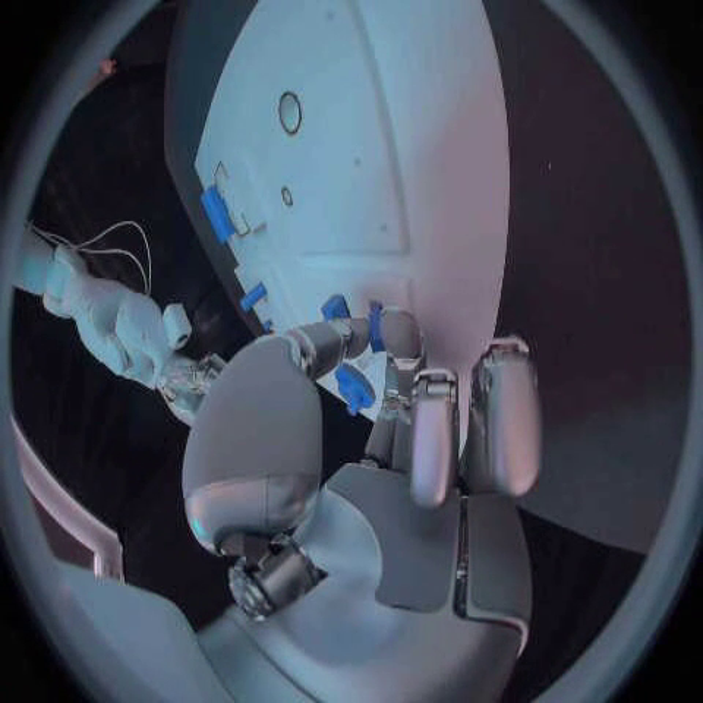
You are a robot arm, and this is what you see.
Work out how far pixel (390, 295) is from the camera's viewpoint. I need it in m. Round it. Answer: approx. 0.13 meters
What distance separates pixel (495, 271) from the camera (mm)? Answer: approx. 77 millimeters
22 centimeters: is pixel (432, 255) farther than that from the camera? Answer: no
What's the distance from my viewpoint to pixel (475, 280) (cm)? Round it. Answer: approx. 9 centimeters
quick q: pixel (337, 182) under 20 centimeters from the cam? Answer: yes
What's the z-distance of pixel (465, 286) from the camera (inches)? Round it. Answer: approx. 4 inches
